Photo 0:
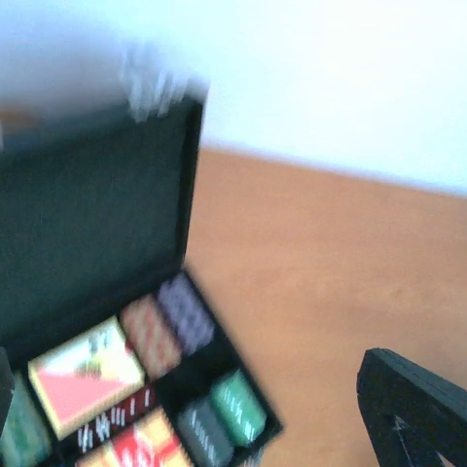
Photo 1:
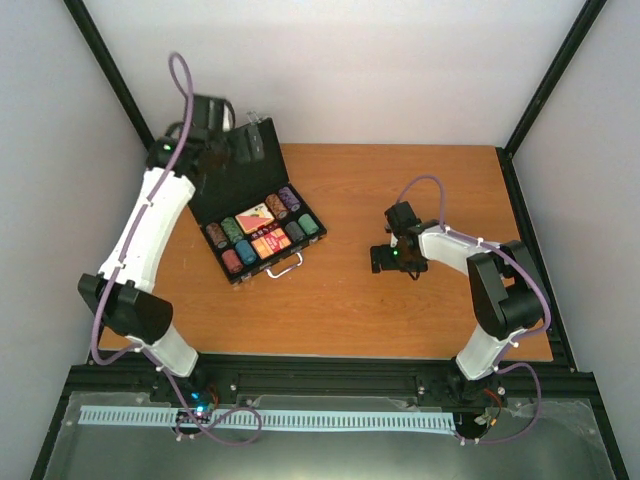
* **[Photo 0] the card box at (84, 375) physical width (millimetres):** 95
